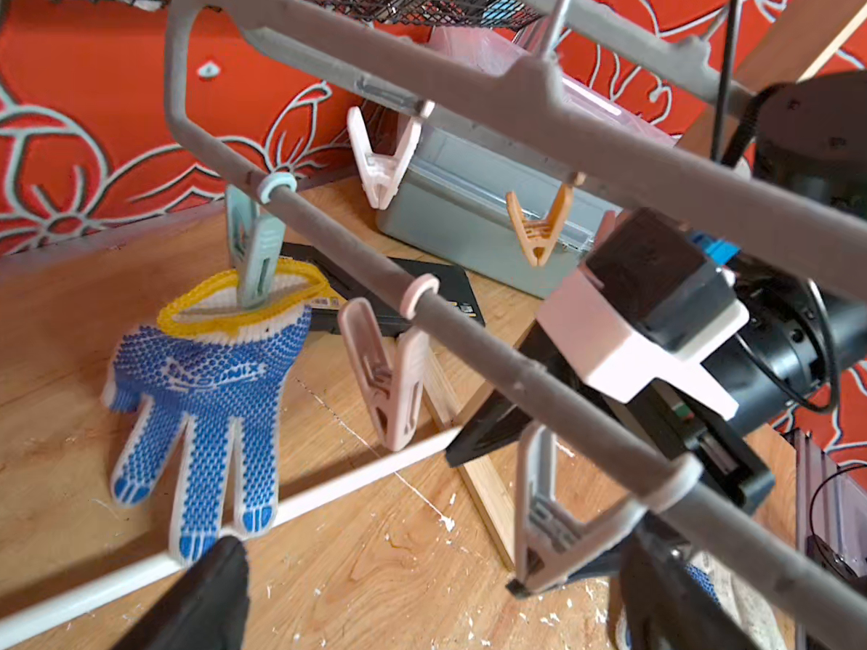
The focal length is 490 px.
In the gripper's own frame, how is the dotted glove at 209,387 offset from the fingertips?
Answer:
Left by 12.9 centimetres, down by 9.2 centimetres and forward by 16.5 centimetres
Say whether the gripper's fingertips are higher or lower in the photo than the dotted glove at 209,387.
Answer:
Lower
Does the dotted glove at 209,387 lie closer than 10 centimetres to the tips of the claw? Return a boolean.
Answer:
False
